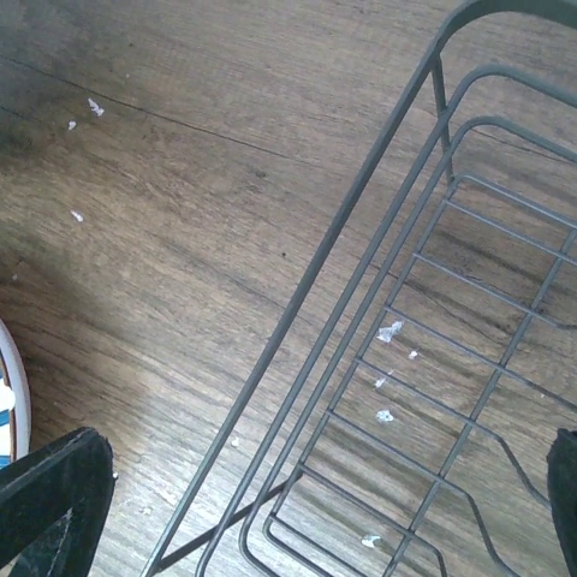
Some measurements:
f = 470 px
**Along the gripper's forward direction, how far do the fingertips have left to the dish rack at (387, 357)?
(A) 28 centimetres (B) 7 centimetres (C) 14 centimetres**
C

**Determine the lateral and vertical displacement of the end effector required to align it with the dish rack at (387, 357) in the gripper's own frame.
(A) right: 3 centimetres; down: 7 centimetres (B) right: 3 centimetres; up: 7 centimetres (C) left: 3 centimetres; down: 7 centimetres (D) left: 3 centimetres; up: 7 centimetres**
A

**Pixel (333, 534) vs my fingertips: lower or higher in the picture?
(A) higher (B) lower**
B

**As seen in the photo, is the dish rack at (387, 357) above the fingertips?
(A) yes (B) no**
A

